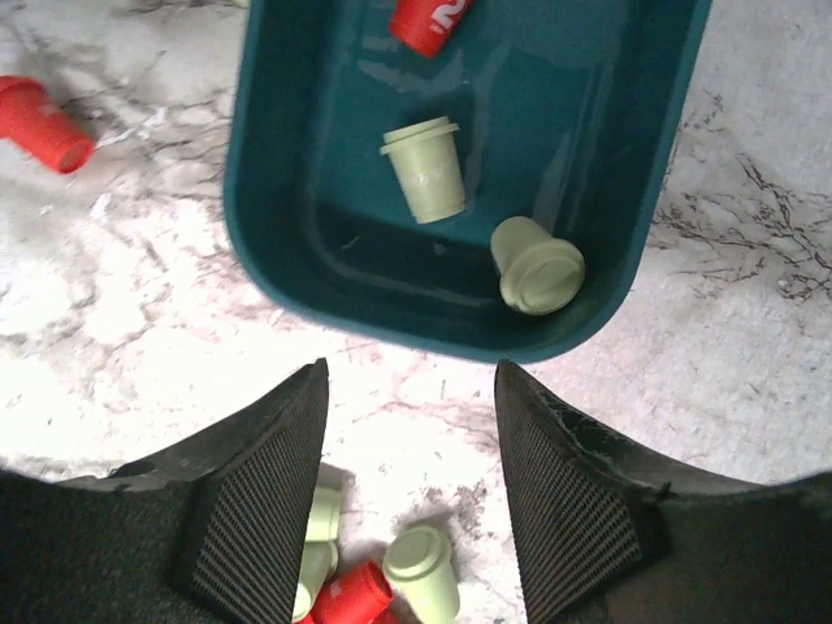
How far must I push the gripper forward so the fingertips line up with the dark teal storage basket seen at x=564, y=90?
0.156 m
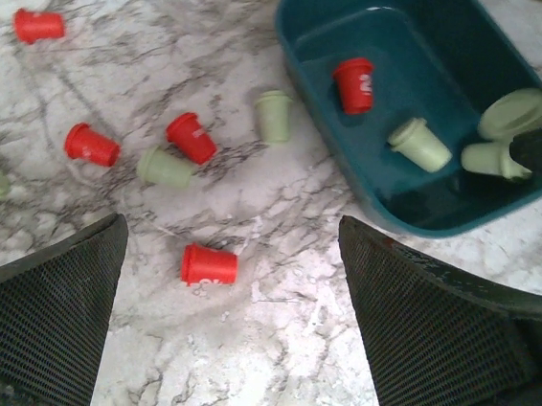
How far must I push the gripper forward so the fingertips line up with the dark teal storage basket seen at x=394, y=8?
0.291 m
